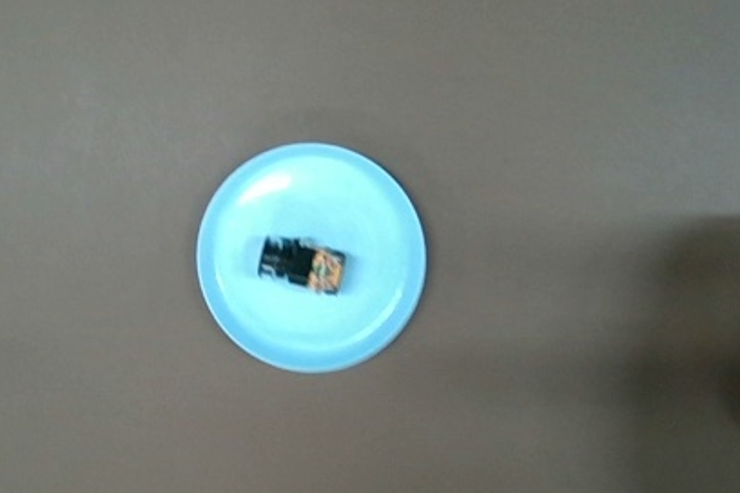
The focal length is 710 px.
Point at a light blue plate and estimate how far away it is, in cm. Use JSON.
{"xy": [325, 193], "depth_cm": 57.5}
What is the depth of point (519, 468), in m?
0.60
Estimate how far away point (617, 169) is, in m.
0.56
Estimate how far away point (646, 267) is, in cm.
56.3
